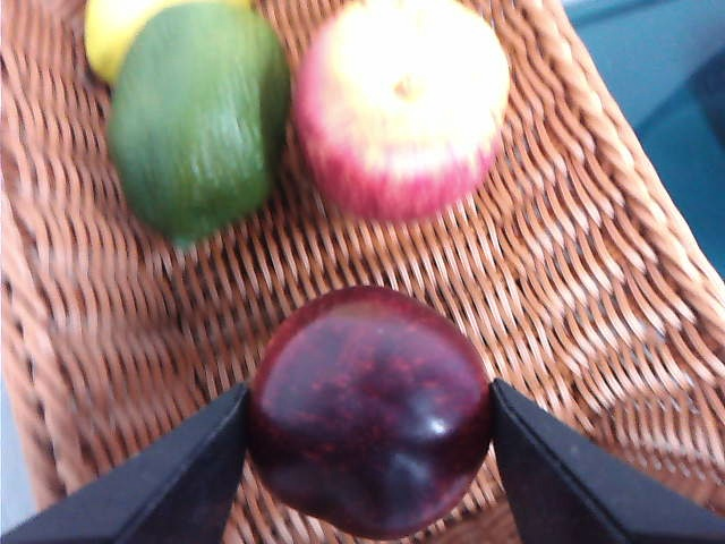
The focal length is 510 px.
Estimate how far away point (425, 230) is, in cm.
21.0
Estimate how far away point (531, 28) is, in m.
0.179
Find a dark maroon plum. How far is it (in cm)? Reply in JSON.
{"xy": [368, 422], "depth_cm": 9.9}
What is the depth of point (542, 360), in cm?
19.9
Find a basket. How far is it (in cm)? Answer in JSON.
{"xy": [570, 269], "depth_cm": 18.7}
